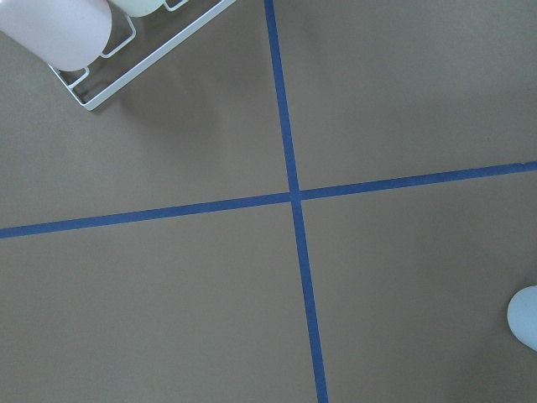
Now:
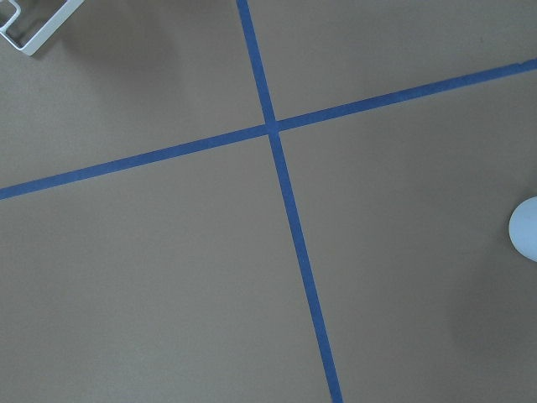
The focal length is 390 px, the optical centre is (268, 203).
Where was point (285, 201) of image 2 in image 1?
[300, 264]
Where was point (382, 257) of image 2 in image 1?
[386, 327]
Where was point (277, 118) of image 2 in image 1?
[300, 188]
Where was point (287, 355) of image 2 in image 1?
out of view
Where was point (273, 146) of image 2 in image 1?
[294, 212]
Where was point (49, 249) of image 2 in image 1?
[77, 284]
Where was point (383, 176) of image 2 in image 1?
[392, 251]
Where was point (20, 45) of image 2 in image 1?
[83, 101]
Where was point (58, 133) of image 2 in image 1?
[103, 180]
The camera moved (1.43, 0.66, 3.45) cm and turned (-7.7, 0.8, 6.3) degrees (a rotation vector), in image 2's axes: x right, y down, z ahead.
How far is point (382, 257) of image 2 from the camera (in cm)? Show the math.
Same point in image 1: (386, 327)
Lens distortion: small
Corrected for the turn = (386, 327) rotated by (7.7, -0.8, -6.3) degrees = (386, 258)
Disparity in x = 386 - 382 = 4 px, too small to triangulate
Estimated depth ~ 36.0 cm
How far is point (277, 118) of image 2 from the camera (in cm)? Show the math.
Same point in image 1: (300, 188)
Lens distortion: small
Corrected for the turn = (300, 188) rotated by (7.7, -0.8, -6.3) degrees = (290, 132)
Disparity in y = 132 - 118 = 14 px
Pixels from centre = 132 - 203 = -71 px
Depth = (focal length * move down - pixels from centre * move ahead) / disparity = (390 * 0.66 - (-71) * 3.45) / 14 = (257.4 - (-244.95)) / 14 = 502.35 / 14 = 35.9 cm
